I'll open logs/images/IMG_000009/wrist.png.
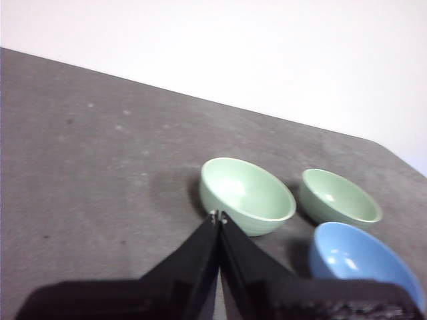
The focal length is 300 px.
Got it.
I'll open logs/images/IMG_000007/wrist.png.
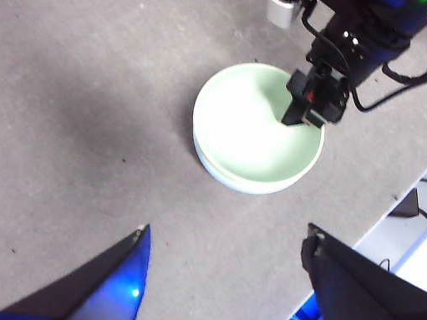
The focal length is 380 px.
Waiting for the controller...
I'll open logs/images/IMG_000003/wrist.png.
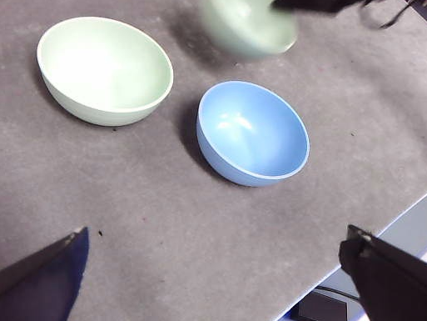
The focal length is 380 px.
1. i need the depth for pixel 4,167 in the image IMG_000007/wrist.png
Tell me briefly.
Somewhere near 17.2 inches.
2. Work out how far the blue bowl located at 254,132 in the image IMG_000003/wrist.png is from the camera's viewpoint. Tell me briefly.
Roughly 19.2 inches.
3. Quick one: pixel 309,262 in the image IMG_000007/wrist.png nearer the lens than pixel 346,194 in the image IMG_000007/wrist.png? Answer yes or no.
yes
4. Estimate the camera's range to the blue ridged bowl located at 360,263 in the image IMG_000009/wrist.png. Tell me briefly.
Looks like 16.8 inches.
